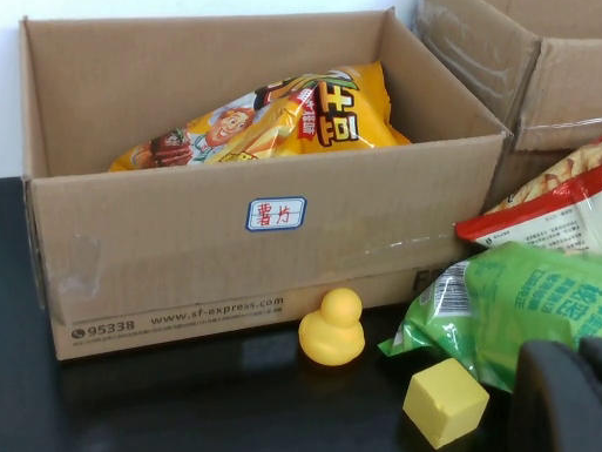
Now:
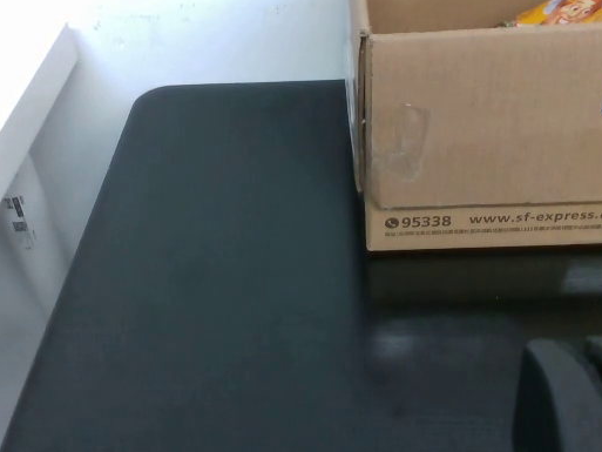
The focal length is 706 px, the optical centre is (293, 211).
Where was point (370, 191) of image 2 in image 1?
[52, 310]
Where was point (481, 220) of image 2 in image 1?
[161, 320]
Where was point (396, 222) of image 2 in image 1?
[82, 332]
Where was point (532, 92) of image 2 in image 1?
[186, 217]
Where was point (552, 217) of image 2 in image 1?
[221, 310]
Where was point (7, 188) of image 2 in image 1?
out of view
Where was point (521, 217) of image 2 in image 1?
[196, 313]
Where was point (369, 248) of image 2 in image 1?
[59, 358]
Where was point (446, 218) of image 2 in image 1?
[130, 323]
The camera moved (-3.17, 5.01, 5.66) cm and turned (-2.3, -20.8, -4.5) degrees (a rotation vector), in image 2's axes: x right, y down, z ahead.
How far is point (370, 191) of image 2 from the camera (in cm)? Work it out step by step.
In image 1: (52, 310)
Lens distortion: small
Corrected for the turn = (52, 310) rotated by (2.3, 20.8, 4.5) degrees = (312, 268)
Disparity in y = 268 - 191 = 77 px
Pixels from centre = 268 - 211 = 57 px
Depth = (focal length * move down - pixels from centre * move ahead) / disparity = (706 * 5.01 - 57 * 5.66) / 77 = (3537.06 - 322.62) / 77 = 3214.44 / 77 = 41.7 cm
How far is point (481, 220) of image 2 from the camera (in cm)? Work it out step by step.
In image 1: (161, 320)
Lens distortion: small
Corrected for the turn = (161, 320) rotated by (2.3, 20.8, 4.5) degrees = (413, 290)
Disparity in y = 290 - 220 = 70 px
Pixels from centre = 290 - 211 = 79 px
Depth = (focal length * move down - pixels from centre * move ahead) / disparity = (706 * 5.01 - 79 * 5.66) / 70 = (3537.06 - 447.14) / 70 = 3089.92 / 70 = 44.1 cm
